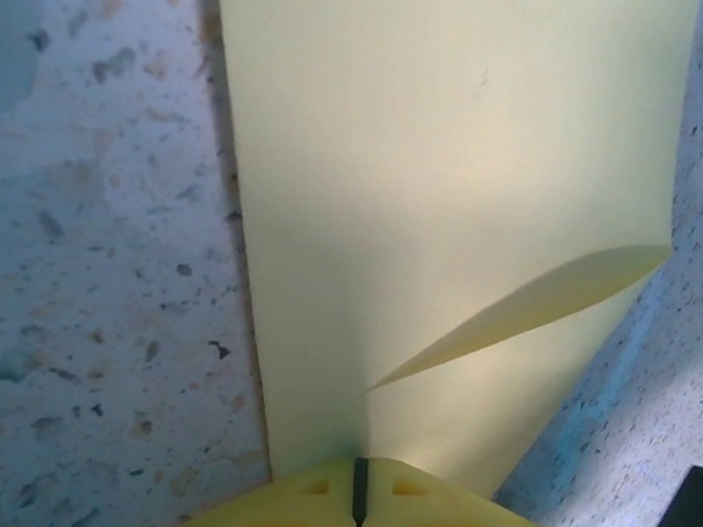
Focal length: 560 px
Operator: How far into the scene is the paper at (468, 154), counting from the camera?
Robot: The paper at (468, 154) lies at roughly 83 millimetres from the camera.
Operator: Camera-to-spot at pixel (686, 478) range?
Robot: The spot at pixel (686, 478) has a depth from the camera of 136 millimetres.
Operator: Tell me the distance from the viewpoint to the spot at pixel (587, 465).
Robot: In camera coordinates, the spot at pixel (587, 465) has a depth of 164 millimetres.
